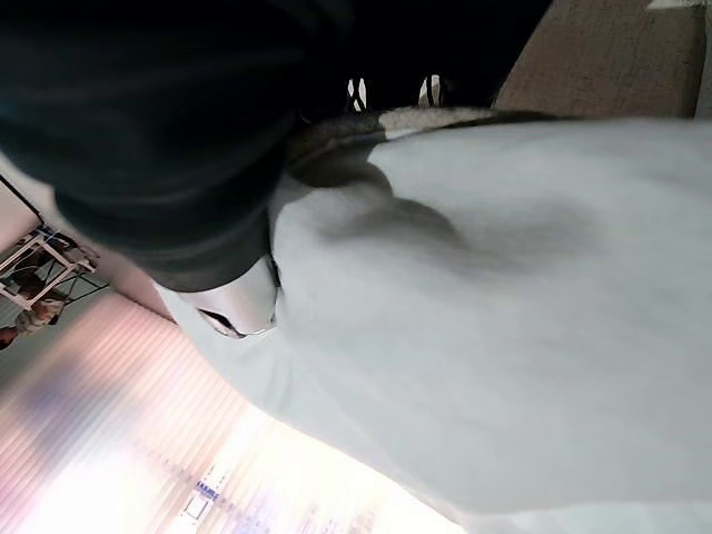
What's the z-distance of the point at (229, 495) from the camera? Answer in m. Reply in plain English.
Relative to the camera, the point at (229, 495) sits at a depth of 1.36 m.

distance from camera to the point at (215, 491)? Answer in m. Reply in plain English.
In camera coordinates, the point at (215, 491) has a depth of 1.37 m.

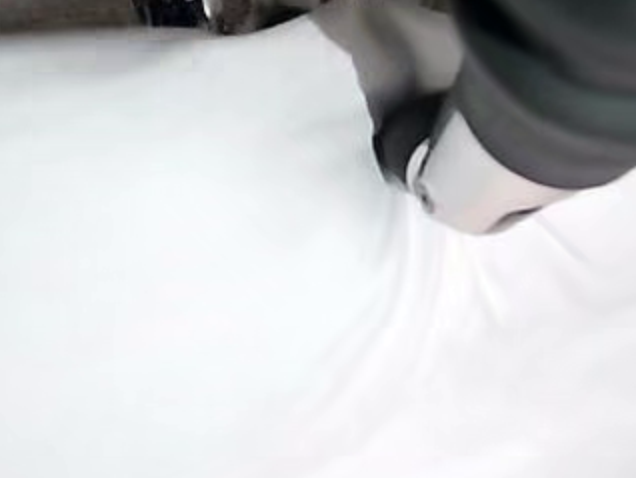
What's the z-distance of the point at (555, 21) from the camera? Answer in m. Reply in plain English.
Relative to the camera, the point at (555, 21) sits at a depth of 0.07 m.

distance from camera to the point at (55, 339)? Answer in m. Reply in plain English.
In camera coordinates, the point at (55, 339) has a depth of 0.15 m.

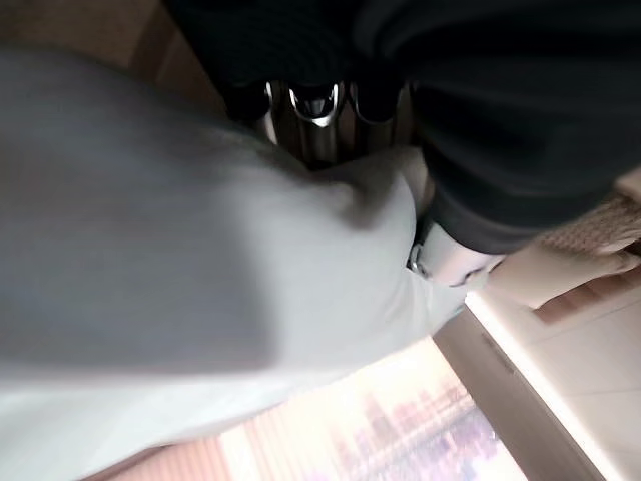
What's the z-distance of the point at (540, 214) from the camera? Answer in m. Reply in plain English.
Relative to the camera, the point at (540, 214) sits at a depth of 0.09 m.

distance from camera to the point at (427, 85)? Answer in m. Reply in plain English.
In camera coordinates, the point at (427, 85) has a depth of 0.07 m.

